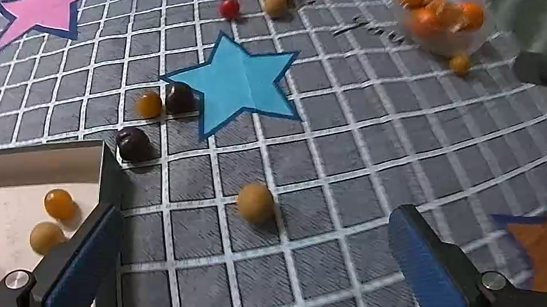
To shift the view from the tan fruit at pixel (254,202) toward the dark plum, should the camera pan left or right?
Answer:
left
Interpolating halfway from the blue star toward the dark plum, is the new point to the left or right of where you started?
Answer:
left
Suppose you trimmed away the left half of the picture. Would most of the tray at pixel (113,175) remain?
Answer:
no
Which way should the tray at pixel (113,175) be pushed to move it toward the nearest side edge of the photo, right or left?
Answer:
left
